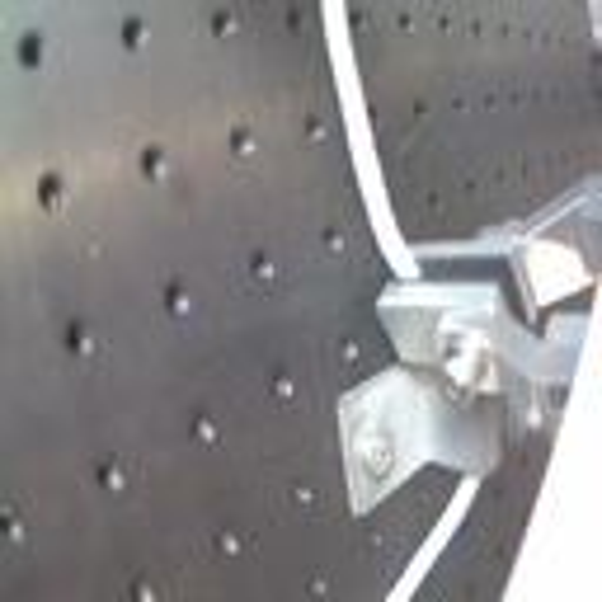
Prompt: Let me know the depth of pixel (420, 496). Measure in inches.
Response: 6.8 in

Prompt: What's the depth to pixel (439, 472)? Measure in inches.
Response: 6.9 in

Prompt: Tell me how far into the scene pixel (425, 312) sits, measured from the camera. Measure in inches.
Response: 5.2 in

Prompt: distance pixel (439, 472) and pixel (425, 312)
Measure in inches.
Response: 2.6 in

Prompt: What's the z-distance of pixel (223, 199) from the camera? Measure in inches.
Response: 4.8 in

Prompt: depth from camera for pixel (251, 58)
Measure in inches.
Response: 5.0 in

Prompt: From where this photo was taken, how far away is pixel (331, 30)? Measure in inches.
Response: 5.4 in

Prompt: What is the depth value of pixel (336, 430)? Measure in inches.
Response: 5.7 in

